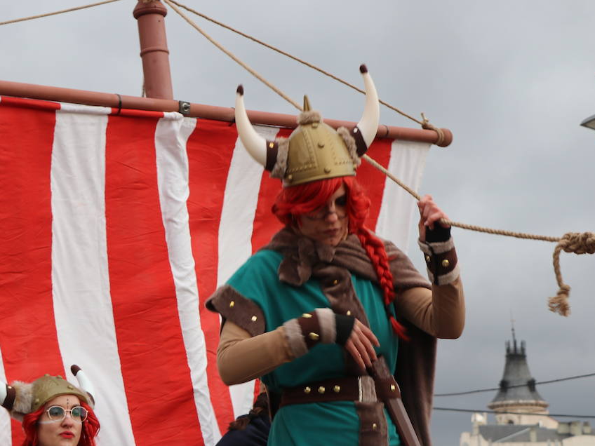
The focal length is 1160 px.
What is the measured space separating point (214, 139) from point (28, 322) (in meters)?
1.61

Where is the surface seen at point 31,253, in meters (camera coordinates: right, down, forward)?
(-1.37, 0.16, 6.00)

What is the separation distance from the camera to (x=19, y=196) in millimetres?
6064

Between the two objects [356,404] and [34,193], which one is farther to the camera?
[34,193]

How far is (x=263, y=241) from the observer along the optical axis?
22.1 feet

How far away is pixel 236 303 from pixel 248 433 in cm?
173

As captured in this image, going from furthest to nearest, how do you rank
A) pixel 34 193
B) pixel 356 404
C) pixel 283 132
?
1. pixel 283 132
2. pixel 34 193
3. pixel 356 404

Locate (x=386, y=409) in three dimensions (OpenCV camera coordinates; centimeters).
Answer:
(25, 53, 331)

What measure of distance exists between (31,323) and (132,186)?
0.99 m

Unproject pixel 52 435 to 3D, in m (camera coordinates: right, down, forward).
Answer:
(-0.99, 0.86, 4.71)

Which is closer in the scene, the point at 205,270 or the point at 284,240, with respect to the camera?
the point at 284,240

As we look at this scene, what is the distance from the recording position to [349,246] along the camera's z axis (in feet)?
11.2

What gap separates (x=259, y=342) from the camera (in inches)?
120

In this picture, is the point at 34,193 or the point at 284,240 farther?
the point at 34,193

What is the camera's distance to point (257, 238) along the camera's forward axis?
6.73 meters

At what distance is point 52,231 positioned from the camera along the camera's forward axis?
240 inches

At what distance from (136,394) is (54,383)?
1167 mm

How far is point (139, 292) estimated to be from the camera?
20.3 ft

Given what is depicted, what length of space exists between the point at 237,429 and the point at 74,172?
2000 millimetres

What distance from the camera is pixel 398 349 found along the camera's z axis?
11.5ft

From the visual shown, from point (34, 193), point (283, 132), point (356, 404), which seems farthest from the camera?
point (283, 132)

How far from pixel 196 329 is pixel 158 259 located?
1.44 feet

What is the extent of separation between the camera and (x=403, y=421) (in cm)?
331
